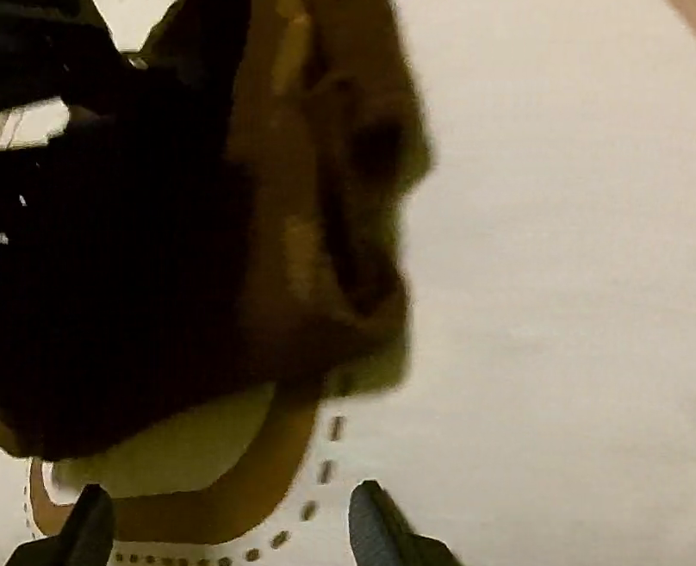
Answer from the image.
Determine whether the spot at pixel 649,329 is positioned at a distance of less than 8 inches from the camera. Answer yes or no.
Yes.
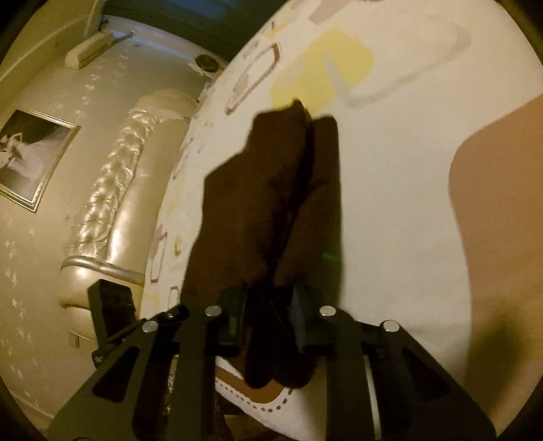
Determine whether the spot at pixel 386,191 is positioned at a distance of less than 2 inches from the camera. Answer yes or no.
No.
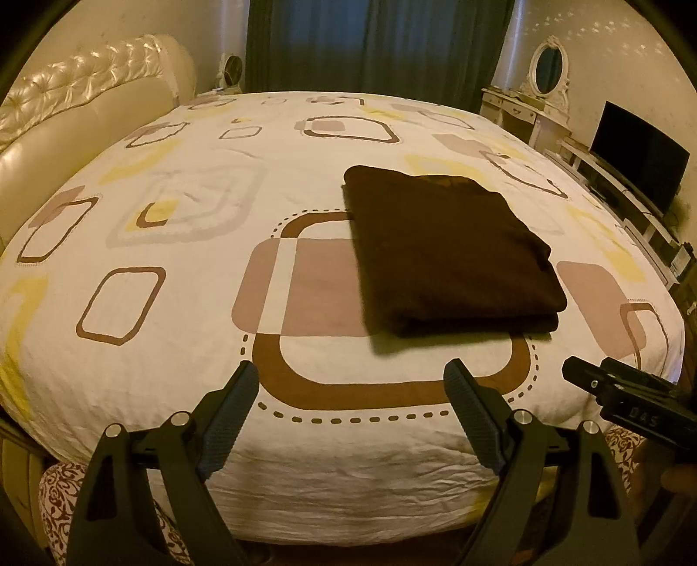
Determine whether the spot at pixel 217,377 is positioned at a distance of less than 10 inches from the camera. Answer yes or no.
Yes.
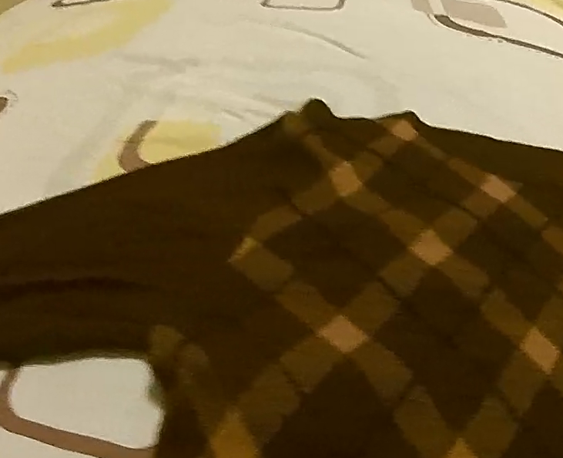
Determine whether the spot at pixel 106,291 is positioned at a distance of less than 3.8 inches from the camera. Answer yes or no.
No.
